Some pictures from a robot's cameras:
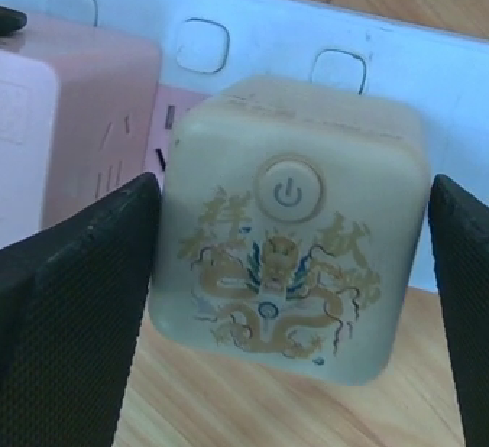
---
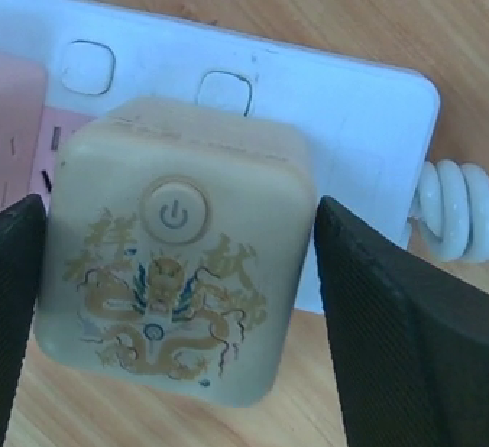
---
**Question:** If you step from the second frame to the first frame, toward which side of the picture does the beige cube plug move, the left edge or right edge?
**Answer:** Right edge.

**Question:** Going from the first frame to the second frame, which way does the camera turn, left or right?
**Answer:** Right.

